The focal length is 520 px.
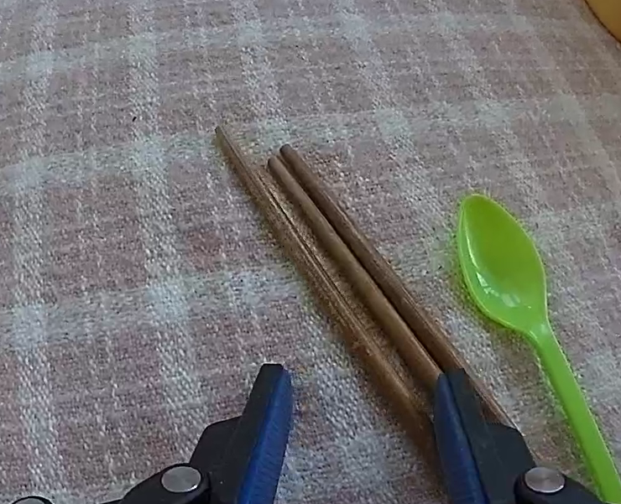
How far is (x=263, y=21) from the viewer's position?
5.98 inches

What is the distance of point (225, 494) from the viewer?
75 millimetres

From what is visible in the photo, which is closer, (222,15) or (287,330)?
(287,330)

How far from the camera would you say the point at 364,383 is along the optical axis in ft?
0.358

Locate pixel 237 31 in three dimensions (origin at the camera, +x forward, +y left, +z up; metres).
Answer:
(0.148, 0.024, 0.068)

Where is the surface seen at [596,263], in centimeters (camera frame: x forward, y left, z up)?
(12.9, -7.9, -0.3)

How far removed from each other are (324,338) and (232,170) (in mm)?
48

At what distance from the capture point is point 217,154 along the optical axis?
12.9cm

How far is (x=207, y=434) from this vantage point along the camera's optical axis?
0.090m

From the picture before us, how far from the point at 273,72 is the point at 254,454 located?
105mm

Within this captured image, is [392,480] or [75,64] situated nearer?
[392,480]

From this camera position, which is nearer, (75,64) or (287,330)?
(287,330)

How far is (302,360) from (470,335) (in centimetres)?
4.0

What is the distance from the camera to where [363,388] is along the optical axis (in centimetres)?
10.9

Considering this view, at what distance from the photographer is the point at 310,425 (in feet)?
0.342

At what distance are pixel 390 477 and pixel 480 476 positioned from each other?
0.092 ft

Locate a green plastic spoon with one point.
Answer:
(513, 293)

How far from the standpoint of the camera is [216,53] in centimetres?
14.3
